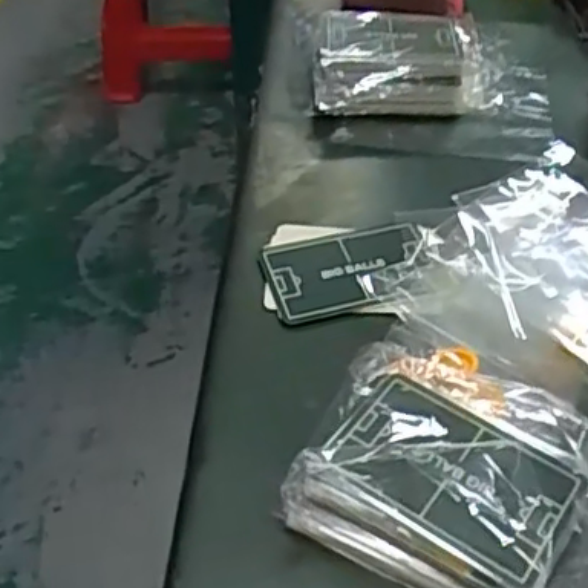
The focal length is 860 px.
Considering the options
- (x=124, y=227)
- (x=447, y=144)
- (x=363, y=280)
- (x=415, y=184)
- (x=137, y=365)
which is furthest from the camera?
(x=124, y=227)

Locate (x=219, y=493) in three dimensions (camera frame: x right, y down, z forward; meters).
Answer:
(-0.028, 0.076, 0.337)

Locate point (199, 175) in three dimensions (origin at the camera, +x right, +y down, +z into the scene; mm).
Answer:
(-187, -239, 1733)

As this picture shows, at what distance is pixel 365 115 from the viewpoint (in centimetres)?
50.8

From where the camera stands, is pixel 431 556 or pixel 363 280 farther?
pixel 363 280

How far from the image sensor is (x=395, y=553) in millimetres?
300

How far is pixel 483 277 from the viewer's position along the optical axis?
0.406 meters

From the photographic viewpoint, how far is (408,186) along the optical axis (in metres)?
0.462

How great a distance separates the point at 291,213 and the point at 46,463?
929 mm

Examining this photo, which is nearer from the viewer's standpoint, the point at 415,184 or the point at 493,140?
the point at 415,184

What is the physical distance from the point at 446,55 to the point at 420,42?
0.019 metres

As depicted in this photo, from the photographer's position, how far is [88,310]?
147.6cm

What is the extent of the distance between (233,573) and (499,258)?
19.3 centimetres

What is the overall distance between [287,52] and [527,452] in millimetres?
334

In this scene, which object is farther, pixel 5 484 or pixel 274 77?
pixel 5 484

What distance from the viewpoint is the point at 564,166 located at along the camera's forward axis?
469mm

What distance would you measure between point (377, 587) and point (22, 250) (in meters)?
1.403

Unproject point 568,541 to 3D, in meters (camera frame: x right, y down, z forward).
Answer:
(0.095, 0.085, 0.295)

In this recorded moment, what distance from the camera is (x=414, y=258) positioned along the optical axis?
0.419 metres

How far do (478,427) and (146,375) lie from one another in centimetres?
110.1

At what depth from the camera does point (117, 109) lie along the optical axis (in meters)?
1.990

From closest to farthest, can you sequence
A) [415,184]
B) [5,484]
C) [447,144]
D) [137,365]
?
[415,184], [447,144], [5,484], [137,365]

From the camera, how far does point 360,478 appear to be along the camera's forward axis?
11.89 inches
